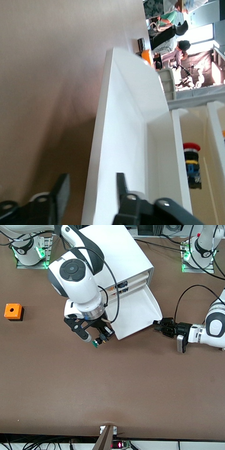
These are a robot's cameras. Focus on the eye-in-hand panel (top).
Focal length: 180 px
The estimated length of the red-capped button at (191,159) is 8 cm.
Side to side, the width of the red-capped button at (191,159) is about 2 cm.
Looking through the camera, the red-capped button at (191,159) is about 33 cm away.
